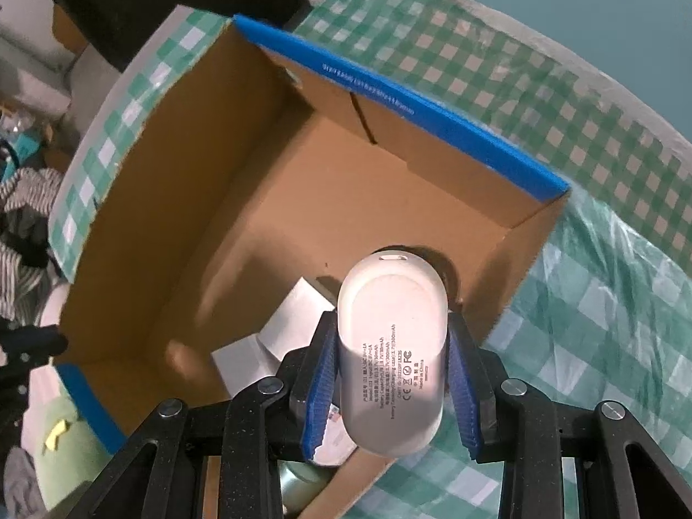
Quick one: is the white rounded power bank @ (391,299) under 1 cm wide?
nope
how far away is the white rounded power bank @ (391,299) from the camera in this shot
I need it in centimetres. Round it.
approx. 11 cm
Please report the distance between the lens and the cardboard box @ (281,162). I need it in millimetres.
approx. 267 mm
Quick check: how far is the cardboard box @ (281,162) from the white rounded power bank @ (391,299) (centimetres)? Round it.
approx. 20 cm
